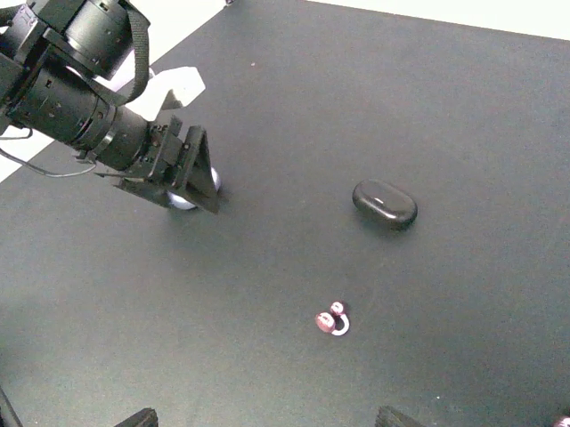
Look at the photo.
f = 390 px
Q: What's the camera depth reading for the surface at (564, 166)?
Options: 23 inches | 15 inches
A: 15 inches
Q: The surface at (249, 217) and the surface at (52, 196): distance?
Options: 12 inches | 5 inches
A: 12 inches
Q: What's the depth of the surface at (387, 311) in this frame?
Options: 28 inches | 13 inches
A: 13 inches
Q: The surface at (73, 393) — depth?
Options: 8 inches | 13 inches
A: 13 inches
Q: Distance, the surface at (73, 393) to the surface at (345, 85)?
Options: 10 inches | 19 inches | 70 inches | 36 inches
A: 19 inches
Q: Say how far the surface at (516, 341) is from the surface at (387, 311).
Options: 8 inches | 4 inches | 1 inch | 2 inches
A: 4 inches
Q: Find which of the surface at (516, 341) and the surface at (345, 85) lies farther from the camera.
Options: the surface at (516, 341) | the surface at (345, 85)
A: the surface at (345, 85)
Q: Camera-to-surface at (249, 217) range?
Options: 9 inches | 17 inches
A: 17 inches
